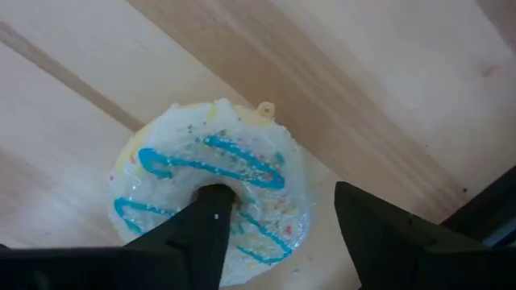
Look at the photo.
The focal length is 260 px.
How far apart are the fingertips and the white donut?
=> The straight-line distance between the gripper tips and the white donut is 4.1 cm.
